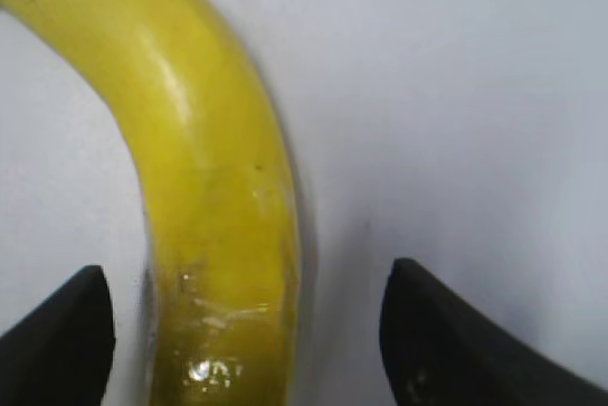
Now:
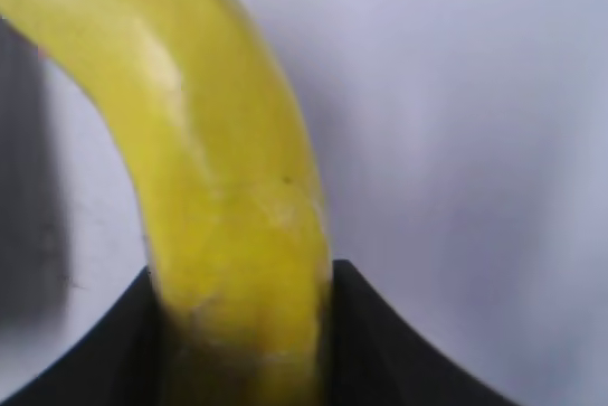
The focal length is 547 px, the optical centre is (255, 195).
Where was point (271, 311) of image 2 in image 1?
moved
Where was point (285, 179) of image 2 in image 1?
moved
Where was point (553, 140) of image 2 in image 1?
out of view
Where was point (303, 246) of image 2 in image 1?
moved
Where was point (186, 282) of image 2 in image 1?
moved
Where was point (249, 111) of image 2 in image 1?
moved
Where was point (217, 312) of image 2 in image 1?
moved
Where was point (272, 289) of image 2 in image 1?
moved
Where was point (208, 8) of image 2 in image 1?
moved
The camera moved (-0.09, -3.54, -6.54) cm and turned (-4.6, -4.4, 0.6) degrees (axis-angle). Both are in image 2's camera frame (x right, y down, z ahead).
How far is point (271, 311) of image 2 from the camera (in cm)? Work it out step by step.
In image 1: it moved, so can't triangulate
Depth by eye ≈ 9.2 cm
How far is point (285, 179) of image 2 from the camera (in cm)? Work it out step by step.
In image 1: it moved, so can't triangulate
Depth by eye ≈ 9.2 cm
